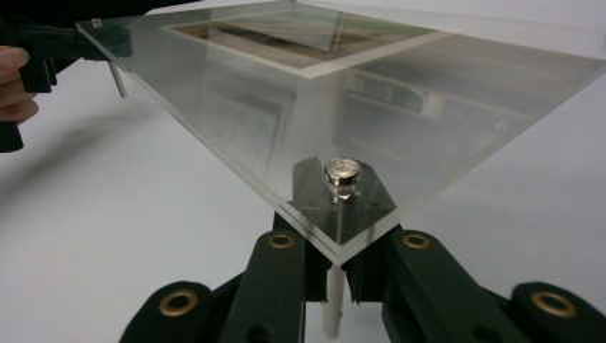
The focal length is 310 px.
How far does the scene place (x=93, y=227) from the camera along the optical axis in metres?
0.212

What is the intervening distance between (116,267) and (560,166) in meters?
0.253

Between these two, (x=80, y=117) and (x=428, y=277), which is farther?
(x=80, y=117)

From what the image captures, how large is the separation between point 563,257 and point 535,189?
3.7 centimetres

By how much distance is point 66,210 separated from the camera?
9.27 inches

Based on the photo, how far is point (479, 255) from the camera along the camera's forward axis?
14.2cm

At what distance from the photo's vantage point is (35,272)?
7.86 inches

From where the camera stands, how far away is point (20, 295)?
0.624ft

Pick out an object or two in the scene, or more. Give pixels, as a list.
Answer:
- plate [336,259]

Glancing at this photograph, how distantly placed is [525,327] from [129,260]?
0.192 m

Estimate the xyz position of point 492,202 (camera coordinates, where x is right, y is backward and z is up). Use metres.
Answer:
(0.097, -0.158, -0.016)

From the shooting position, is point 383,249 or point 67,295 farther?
point 67,295

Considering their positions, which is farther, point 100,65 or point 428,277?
point 100,65

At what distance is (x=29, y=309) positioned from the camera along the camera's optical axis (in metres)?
0.180

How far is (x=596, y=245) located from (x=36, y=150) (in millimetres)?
456

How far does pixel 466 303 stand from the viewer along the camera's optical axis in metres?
0.052

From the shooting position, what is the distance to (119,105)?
0.347 metres

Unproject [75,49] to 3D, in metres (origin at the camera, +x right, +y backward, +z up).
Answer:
(-0.191, -0.258, 0.102)
